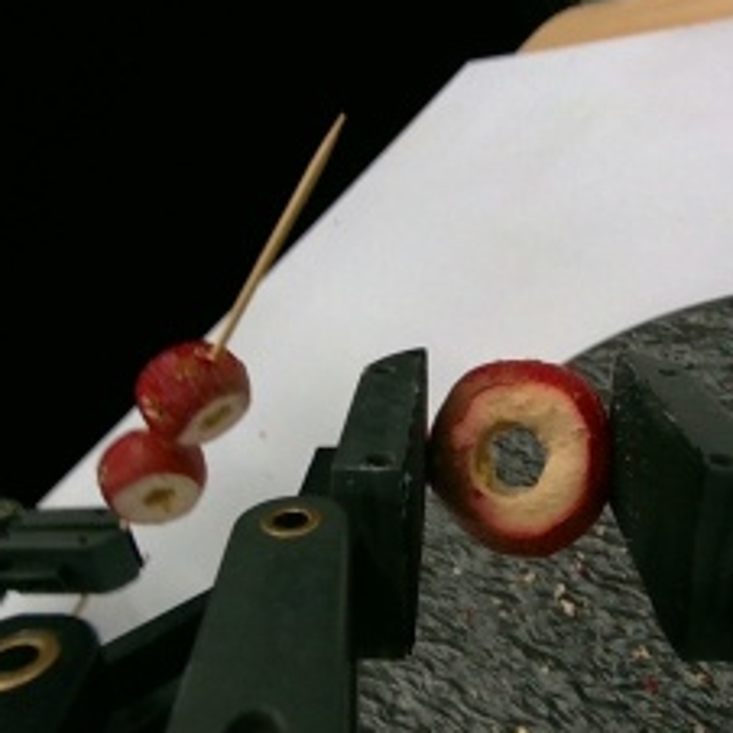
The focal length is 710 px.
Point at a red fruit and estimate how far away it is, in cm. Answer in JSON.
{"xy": [527, 397], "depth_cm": 10.7}
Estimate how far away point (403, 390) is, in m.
0.096
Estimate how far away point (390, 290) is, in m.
0.391
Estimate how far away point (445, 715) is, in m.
0.186
